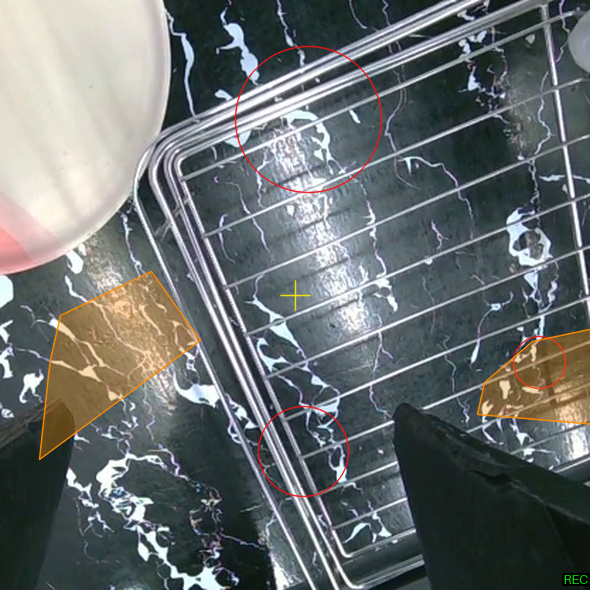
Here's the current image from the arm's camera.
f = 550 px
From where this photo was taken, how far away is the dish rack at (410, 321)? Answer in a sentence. It's 0.343 meters away.
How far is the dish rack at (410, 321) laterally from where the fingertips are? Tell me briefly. Around 0.106 meters to the right.
